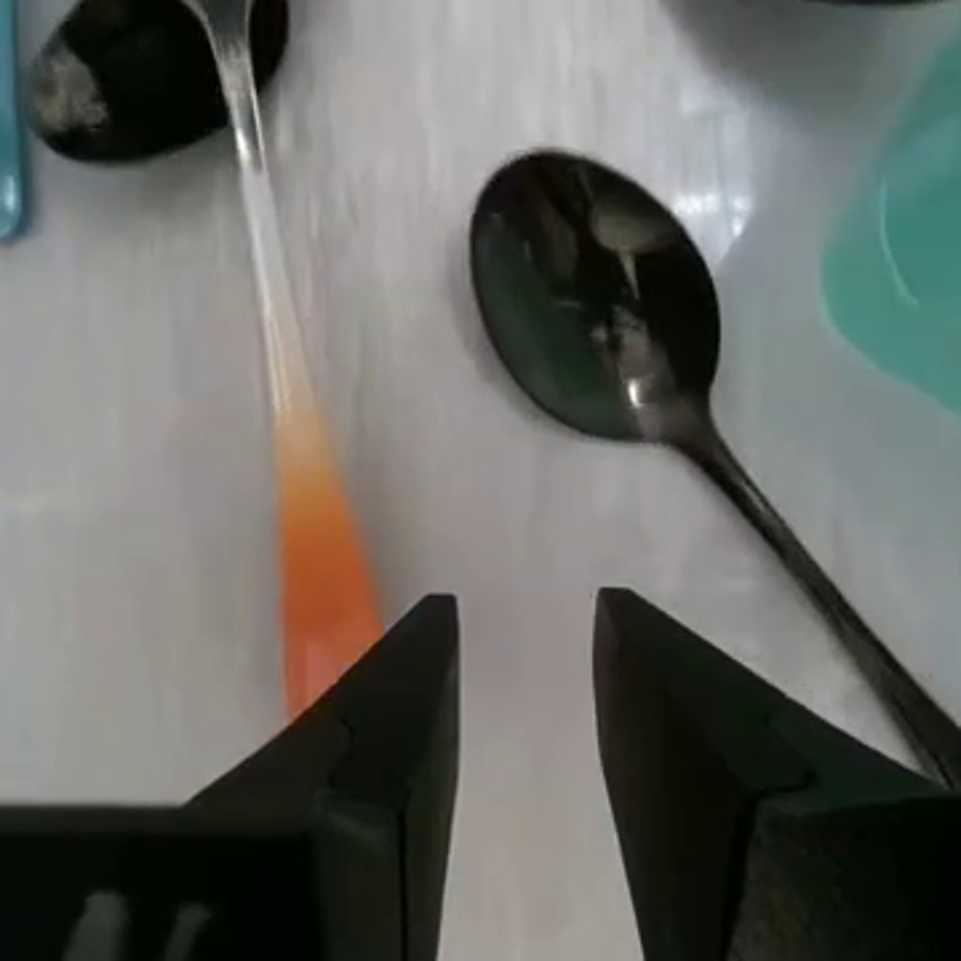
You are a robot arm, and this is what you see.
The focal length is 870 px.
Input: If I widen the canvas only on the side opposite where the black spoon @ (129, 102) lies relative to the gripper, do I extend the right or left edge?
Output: right
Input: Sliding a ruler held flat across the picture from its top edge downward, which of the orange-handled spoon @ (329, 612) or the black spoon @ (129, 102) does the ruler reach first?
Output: the black spoon
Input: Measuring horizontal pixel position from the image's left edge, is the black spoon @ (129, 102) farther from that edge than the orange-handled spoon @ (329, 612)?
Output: no
